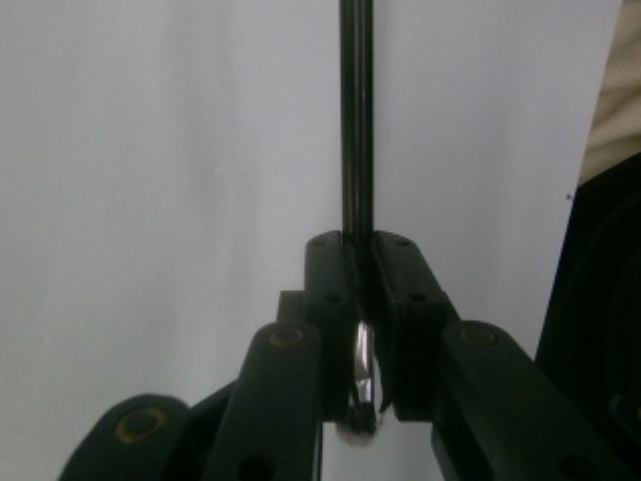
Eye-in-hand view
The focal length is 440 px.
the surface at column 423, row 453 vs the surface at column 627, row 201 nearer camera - The surface at column 423, row 453
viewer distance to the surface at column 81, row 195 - 6 inches
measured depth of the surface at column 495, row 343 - 3 inches
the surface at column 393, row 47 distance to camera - 7 inches
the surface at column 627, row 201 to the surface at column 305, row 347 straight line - 9 inches
